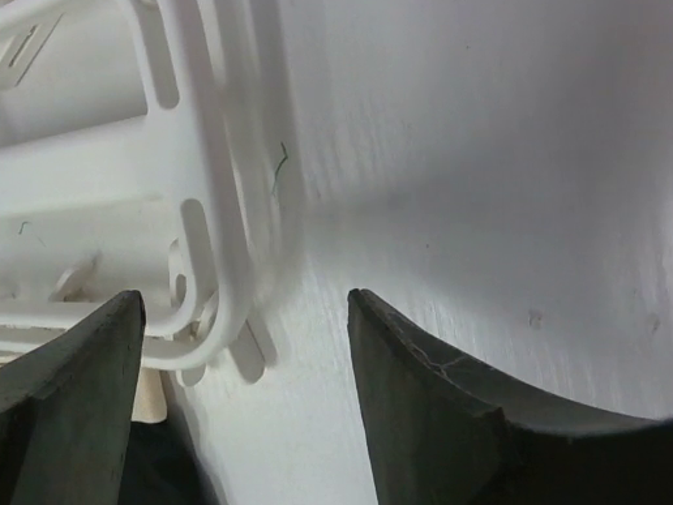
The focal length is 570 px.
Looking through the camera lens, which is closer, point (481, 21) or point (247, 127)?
point (481, 21)

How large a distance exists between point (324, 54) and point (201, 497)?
0.175 metres

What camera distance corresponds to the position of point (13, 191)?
181mm

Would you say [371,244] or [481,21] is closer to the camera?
[481,21]

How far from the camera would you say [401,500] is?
102mm

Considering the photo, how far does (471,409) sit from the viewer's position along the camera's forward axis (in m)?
0.075

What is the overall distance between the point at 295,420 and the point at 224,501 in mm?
56

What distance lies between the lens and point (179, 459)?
21.7 cm

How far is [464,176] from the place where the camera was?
0.155m

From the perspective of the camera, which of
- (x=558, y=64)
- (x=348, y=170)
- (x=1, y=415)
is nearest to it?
(x=1, y=415)

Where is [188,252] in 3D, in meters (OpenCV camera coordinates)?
(-0.043, 0.000, 0.160)

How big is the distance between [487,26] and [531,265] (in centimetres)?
6.1

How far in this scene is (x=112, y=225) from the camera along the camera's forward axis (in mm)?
212

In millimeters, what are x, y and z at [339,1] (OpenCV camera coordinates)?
(1, -70, 156)

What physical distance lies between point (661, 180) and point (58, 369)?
0.438ft

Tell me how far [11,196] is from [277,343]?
4.20 inches

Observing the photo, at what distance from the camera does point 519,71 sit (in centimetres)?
14.4

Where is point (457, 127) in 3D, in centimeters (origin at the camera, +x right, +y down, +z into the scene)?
(3.1, -3.3, 15.3)

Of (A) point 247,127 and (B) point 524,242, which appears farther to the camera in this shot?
(A) point 247,127

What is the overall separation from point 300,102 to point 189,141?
0.125 feet

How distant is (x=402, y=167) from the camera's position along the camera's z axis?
0.528ft

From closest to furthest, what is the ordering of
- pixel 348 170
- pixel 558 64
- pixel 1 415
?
pixel 1 415
pixel 558 64
pixel 348 170

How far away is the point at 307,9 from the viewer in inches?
6.30
